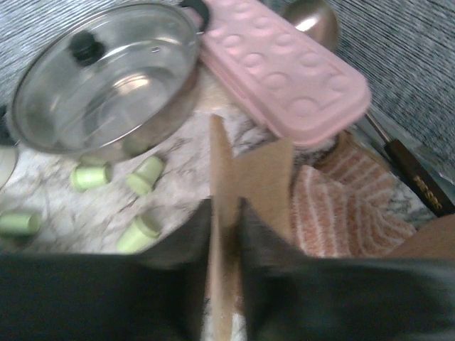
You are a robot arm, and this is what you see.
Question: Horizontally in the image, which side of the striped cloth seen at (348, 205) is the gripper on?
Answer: left

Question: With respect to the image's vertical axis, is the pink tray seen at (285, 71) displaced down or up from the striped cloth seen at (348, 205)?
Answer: up

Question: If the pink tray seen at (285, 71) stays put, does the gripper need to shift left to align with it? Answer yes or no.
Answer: no

